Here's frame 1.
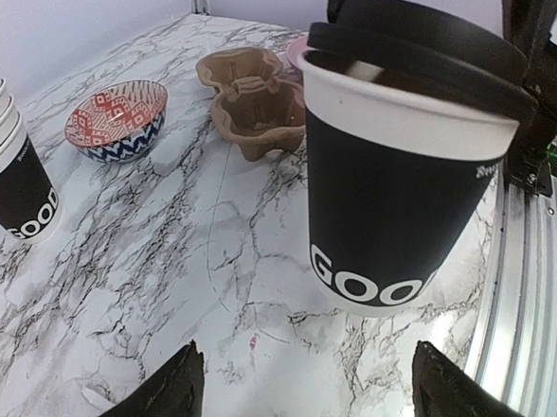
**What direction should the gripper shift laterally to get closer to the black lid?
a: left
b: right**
b

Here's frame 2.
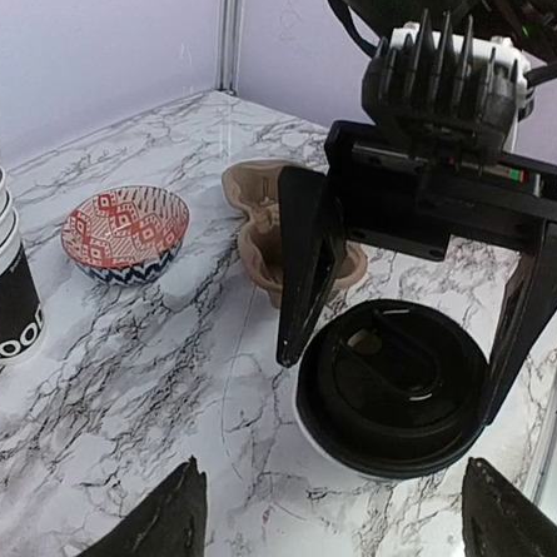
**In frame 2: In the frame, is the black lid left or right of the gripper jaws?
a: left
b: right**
b

